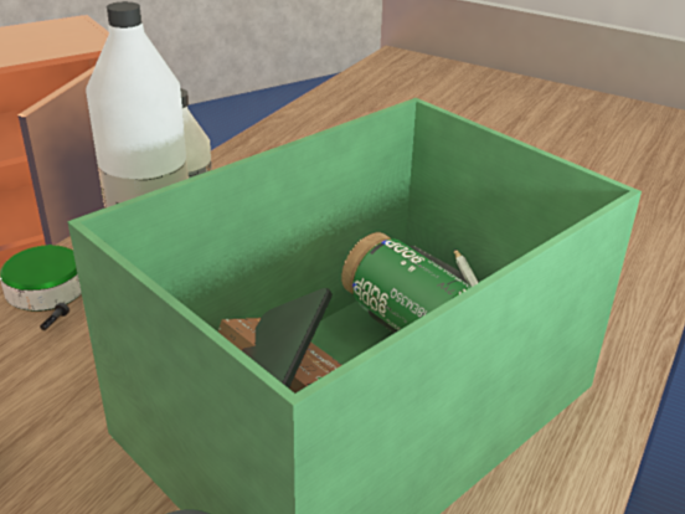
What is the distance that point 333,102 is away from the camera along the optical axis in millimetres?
1368

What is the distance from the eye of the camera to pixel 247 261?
0.748 meters

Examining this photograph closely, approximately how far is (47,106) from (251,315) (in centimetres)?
75.2

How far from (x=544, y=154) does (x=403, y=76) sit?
797 millimetres

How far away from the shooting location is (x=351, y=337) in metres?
0.842

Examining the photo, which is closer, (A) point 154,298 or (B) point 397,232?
(A) point 154,298

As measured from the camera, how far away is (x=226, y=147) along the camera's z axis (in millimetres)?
1215

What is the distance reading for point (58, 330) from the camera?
84.7 centimetres

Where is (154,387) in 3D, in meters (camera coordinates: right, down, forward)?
(-0.138, 0.096, 0.601)

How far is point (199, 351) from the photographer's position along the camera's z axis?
518 mm

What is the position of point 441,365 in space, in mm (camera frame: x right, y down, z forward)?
(68, 74, 551)

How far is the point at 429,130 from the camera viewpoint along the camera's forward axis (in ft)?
2.686

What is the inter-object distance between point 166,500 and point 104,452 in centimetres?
8.1

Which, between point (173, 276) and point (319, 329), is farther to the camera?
point (319, 329)

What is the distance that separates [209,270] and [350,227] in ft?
0.572

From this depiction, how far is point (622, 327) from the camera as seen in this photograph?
869 millimetres

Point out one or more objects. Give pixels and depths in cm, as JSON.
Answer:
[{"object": "can", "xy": [40, 278], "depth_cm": 86.4}, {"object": "jar", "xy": [397, 281], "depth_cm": 71.1}]
